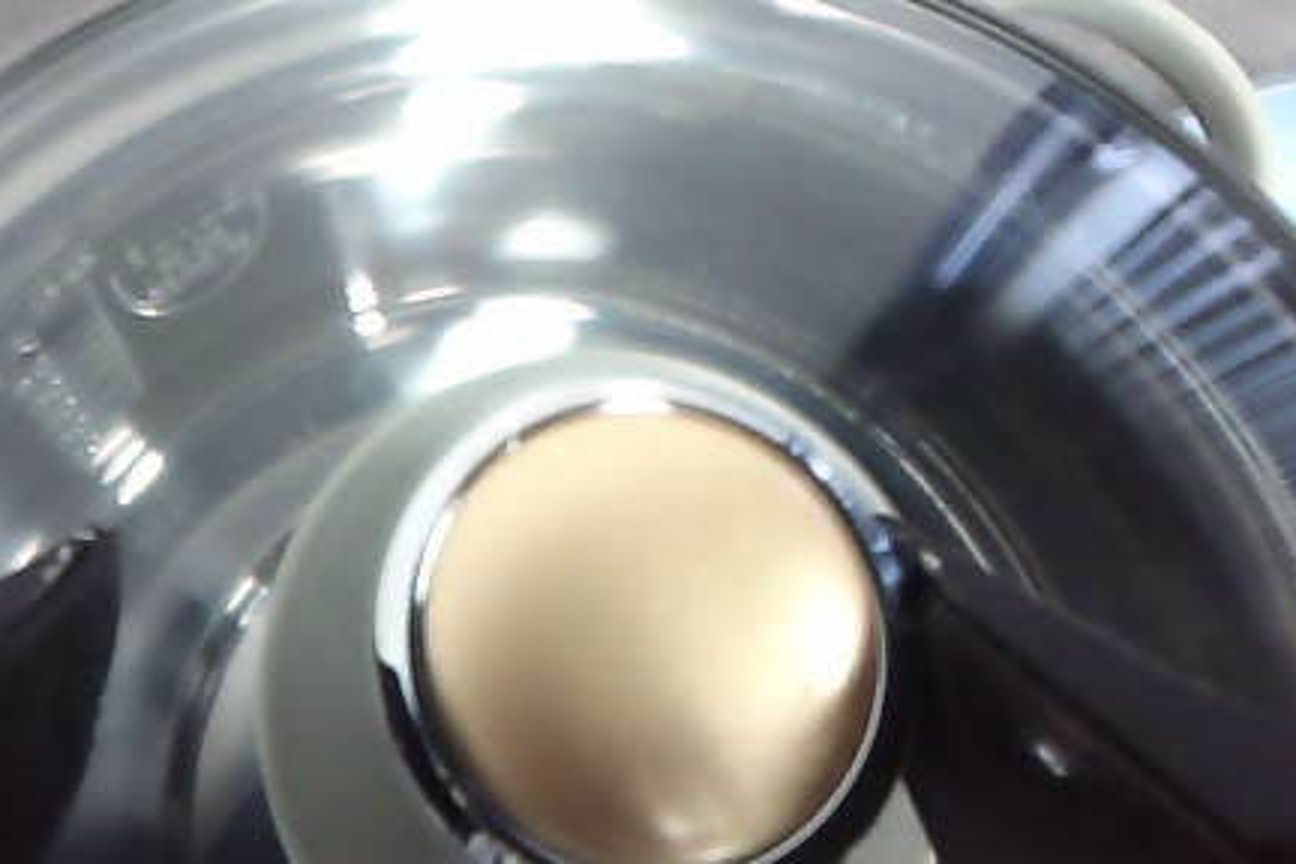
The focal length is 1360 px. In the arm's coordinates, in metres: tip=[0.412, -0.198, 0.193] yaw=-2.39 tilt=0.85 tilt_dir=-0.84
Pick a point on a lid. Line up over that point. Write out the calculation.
Lid: pixel (406, 136)
Spot straight below the gripper: (489, 564)
Gap right in the picture ≈ -0.013 m
Gap up in the picture ≈ 0.086 m
Picture right, in the arm's axes = (cos(yaw), sin(yaw)) = (cos(-2.39), sin(-2.39)) = (-0.731, -0.683)
Picture up, in the arm's axes = (-sin(yaw), cos(yaw)) = (0.683, -0.731)
Move = gap right · picture right + gap up · picture up = -0.013 · (-0.731, -0.683) + 0.086 · (0.683, -0.731) = (0.068, -0.054) m
Goal = tip + move = (0.412, -0.198) + (0.068, -0.054) = (0.480, -0.252) m
Length of the move = √(0.068² + (-0.054)²) = 0.087 m
Lined up before the move (within 0.02 m)? 0.087 ≥ 0.02, so no
